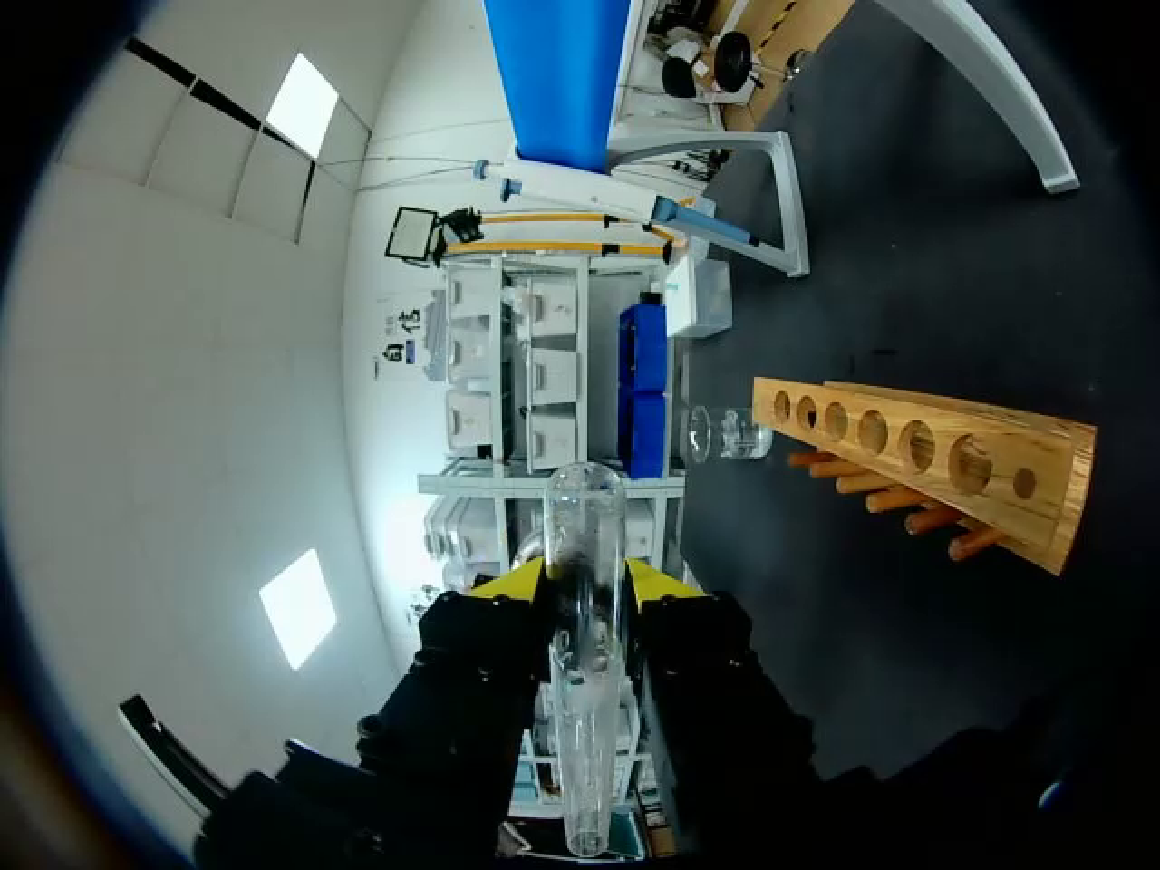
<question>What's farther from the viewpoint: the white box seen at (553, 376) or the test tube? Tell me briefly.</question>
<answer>It's the white box.</answer>
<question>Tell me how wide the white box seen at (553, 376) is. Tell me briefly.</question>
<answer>Best guess: 21.8 cm.</answer>
